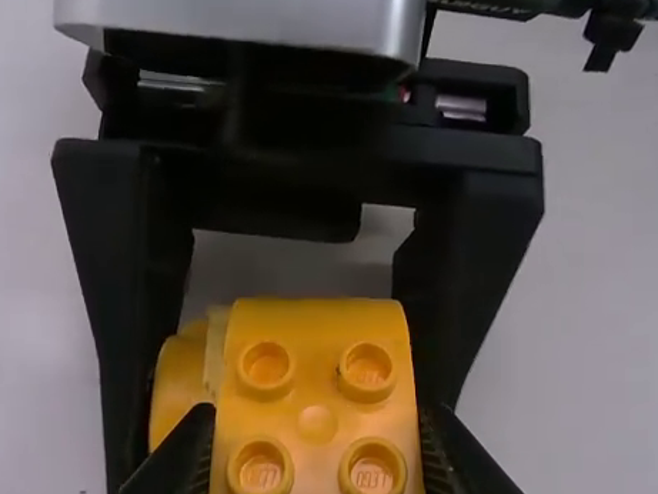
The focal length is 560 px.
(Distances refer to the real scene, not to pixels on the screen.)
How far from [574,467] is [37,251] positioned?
6.72 inches

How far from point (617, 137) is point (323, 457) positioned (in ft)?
0.72

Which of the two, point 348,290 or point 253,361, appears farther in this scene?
point 348,290

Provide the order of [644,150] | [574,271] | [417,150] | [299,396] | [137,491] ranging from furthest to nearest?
[644,150] > [574,271] > [417,150] > [299,396] > [137,491]

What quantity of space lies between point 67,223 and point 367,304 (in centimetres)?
6.2

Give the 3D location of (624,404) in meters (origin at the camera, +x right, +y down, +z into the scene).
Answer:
(0.086, 0.046, 0.164)

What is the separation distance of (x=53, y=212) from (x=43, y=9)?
0.14 metres

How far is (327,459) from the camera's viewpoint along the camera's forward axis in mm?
82

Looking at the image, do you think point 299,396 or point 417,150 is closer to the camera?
point 299,396

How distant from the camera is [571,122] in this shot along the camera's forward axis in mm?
248

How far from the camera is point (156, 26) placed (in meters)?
0.07

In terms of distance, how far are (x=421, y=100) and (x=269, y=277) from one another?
0.275ft

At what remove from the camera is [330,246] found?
19.0 cm

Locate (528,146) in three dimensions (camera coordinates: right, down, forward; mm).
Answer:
(41, -21, 115)

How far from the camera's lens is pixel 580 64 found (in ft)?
0.92

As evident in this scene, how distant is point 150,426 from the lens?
0.11m

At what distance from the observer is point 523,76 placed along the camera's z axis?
12.6 centimetres

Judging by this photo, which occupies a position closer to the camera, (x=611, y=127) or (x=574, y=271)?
(x=574, y=271)

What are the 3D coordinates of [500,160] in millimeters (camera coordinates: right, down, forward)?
(35, -18, 113)

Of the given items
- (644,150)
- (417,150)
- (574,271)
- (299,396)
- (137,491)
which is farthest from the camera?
(644,150)

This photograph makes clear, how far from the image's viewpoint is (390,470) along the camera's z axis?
0.269 feet

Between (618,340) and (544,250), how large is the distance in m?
0.04

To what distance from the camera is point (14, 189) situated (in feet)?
0.63
